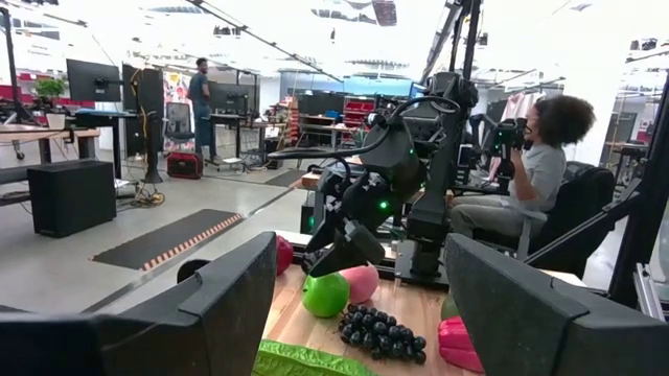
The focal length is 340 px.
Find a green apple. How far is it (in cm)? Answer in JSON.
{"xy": [326, 290], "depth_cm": 54.4}
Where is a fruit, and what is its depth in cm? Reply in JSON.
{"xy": [379, 328], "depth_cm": 47.9}
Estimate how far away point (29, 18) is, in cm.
397.7
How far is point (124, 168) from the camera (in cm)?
464.3
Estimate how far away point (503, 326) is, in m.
0.077
